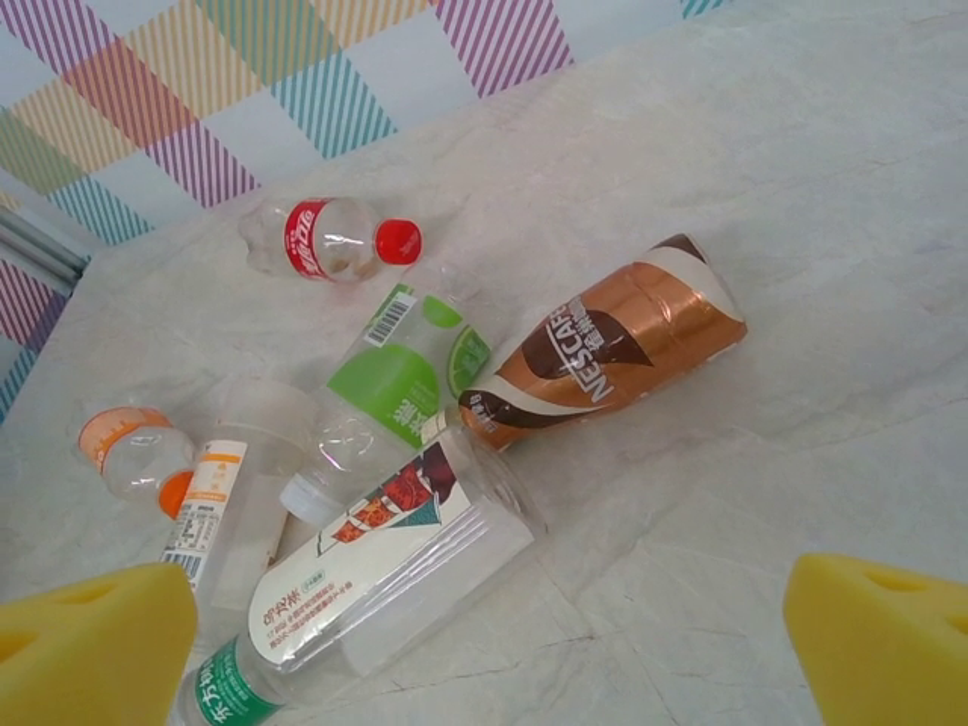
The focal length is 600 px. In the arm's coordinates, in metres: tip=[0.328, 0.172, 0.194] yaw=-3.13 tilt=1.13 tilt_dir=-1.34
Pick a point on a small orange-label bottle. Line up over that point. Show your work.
Small orange-label bottle: pixel (138, 456)
Where the gripper would land: (688, 703)
Gap right in the picture ~ -0.309 m
Gap up in the picture ~ 0.152 m
Picture right, in the arm's axes = (cos(yaw), sin(yaw)) = (cos(-3.13), sin(-3.13)) = (-1.000, -0.012)
Picture up, in the arm's axes = (-sin(yaw), cos(yaw)) = (0.012, -1.000)
Move = gap right * picture right + gap up * picture up = -0.309 * (-1.000, -0.012) + 0.152 * (0.012, -1.000) = (0.311, -0.148) m
Goal = tip + move = (0.328, 0.172) + (0.311, -0.148) = (0.639, 0.024) m
Length of the move = sqrt(0.311**2 + (-0.148)**2) = 0.344 m
Lined up before the move (within 0.02 m)? 0.344 >= 0.02, so no
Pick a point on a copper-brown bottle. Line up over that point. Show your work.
Copper-brown bottle: pixel (605, 353)
Where the gripper would land: (688, 703)
Gap right in the picture ~ 0.000 m
Gap up in the picture ~ 0.131 m
Picture right, in the arm's axes = (cos(yaw), sin(yaw)) = (cos(-3.13), sin(-3.13)) = (-1.000, -0.012)
Picture up, in the arm's axes = (-sin(yaw), cos(yaw)) = (0.012, -1.000)
Move = gap right * picture right + gap up * picture up = 0.000 * (-1.000, -0.012) + 0.131 * (0.012, -1.000) = (0.002, -0.131) m
Goal = tip + move = (0.328, 0.172) + (0.002, -0.131) = (0.330, 0.041) m
Length of the move = sqrt(0.002**2 + (-0.131)**2) = 0.131 m
Lined up before the move (within 0.02 m)? 0.131 >= 0.02, so no
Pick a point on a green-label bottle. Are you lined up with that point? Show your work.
Green-label bottle: pixel (401, 371)
Where the gripper would land: (688, 703)
Gap right in the picture ~ -0.106 m
Gap up in the picture ~ 0.153 m
Picture right, in the arm's axes = (cos(yaw), sin(yaw)) = (cos(-3.13), sin(-3.13)) = (-1.000, -0.012)
Picture up, in the arm's axes = (-sin(yaw), cos(yaw)) = (0.012, -1.000)
Move = gap right * picture right + gap up * picture up = -0.106 * (-1.000, -0.012) + 0.153 * (0.012, -1.000) = (0.108, -0.152) m
Goal = tip + move = (0.328, 0.172) + (0.108, -0.152) = (0.436, 0.020) m
Length of the move = sqrt(0.108**2 + (-0.152)**2) = 0.186 m
Lined up (within 0.02 m)? 0.186 >= 0.02, so no
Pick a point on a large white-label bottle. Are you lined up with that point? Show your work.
Large white-label bottle: pixel (386, 567)
Where the gripper would land: (688, 703)
Gap right in the picture ~ -0.099 m
Gap up in the picture ~ 0.048 m
Picture right, in the arm's axes = (cos(yaw), sin(yaw)) = (cos(-3.13), sin(-3.13)) = (-1.000, -0.012)
Picture up, in the arm's axes = (-sin(yaw), cos(yaw)) = (0.012, -1.000)
Move = gap right * picture right + gap up * picture up = -0.099 * (-1.000, -0.012) + 0.048 * (0.012, -1.000) = (0.100, -0.047) m
Goal = tip + move = (0.328, 0.172) + (0.100, -0.047) = (0.428, 0.125) m
Length of the move = sqrt(0.100**2 + (-0.047)**2) = 0.110 m
Lined up (within 0.02 m)? 0.110 >= 0.02, so no
